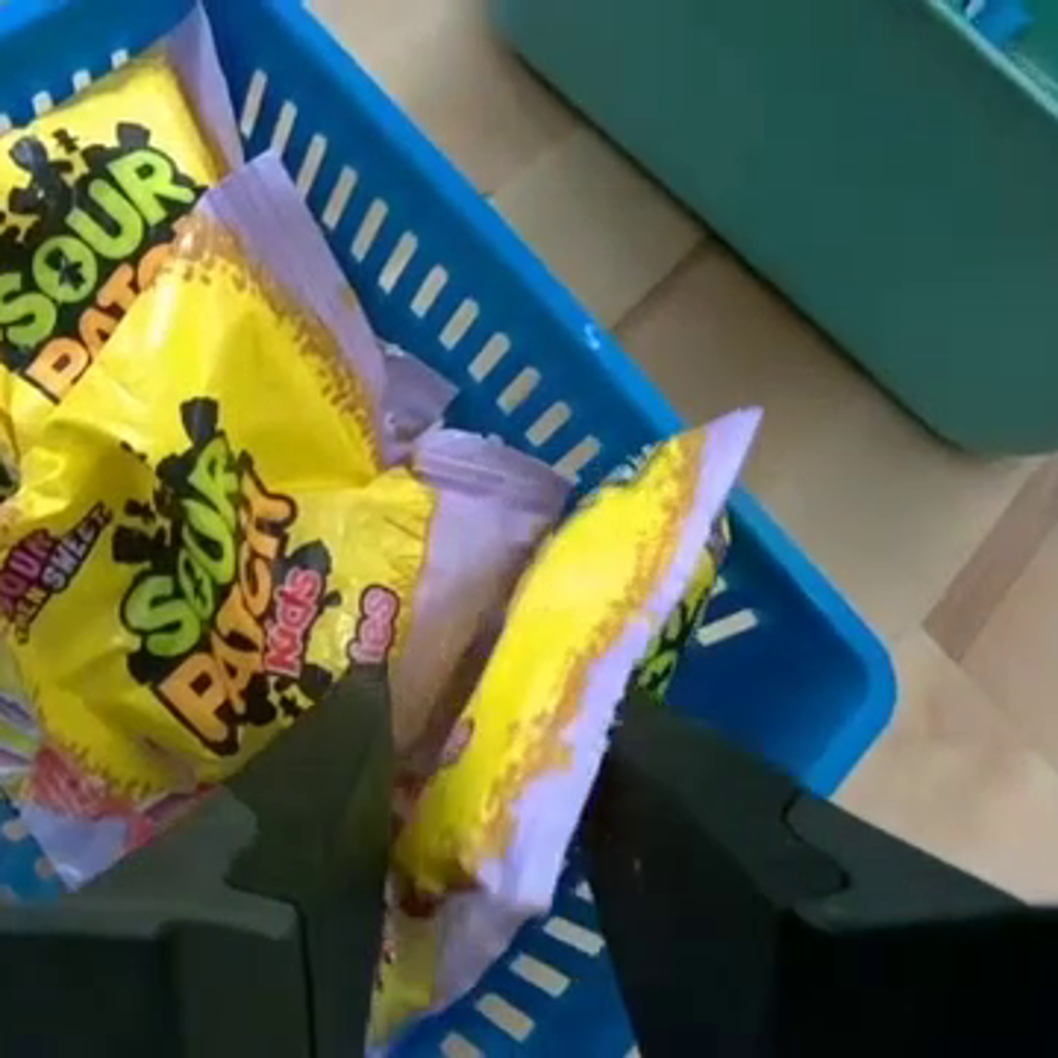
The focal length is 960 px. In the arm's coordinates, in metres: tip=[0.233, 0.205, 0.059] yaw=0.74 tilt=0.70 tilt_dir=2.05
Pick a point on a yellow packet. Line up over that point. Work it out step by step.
Yellow packet: at (580, 692)
Going straight down, the gripper lands at: (484, 703)
Error right in the picture ≈ 0.002 m
Error up in the picture ≈ -0.002 m
Picture right, in the arm's axes = (cos(yaw), sin(yaw)) = (cos(0.74), sin(0.74)) = (0.738, 0.674)
Picture up, in the arm's axes = (-sin(yaw), cos(yaw)) = (-0.674, 0.738)
Move = error right · picture right + error up · picture up = 0.002 · (0.738, 0.674) + (-0.002) · (-0.674, 0.738) = (0.003, 0.000) m
New position = tip + move = (0.233, 0.205) + (0.003, 0.000) = (0.236, 0.205) m
Distance to move = √(0.003² + 0.000²) = 0.003 m
Lined up before moving (within 0.02 m)? 0.003 < 0.02, so yes
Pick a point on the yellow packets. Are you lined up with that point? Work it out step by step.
Yellow packets: at (186, 530)
Going straight down, the gripper lands at: (484, 703)
Error right in the picture ≈ -0.035 m
Error up in the picture ≈ 0.018 m
Picture right, in the arm's axes = (cos(yaw), sin(yaw)) = (cos(0.74), sin(0.74)) = (0.738, 0.674)
Picture up, in the arm's axes = (-sin(yaw), cos(yaw)) = (-0.674, 0.738)
Move = error right · picture right + error up · picture up = -0.035 · (0.738, 0.674) + 0.018 · (-0.674, 0.738) = (-0.038, -0.010) m
New position = tip + move = (0.233, 0.205) + (-0.038, -0.010) = (0.195, 0.195) m
Distance to move = √((-0.038)² + (-0.010)²) = 0.039 m
Lined up (within 0.02 m)? 0.039 ≥ 0.02, so no
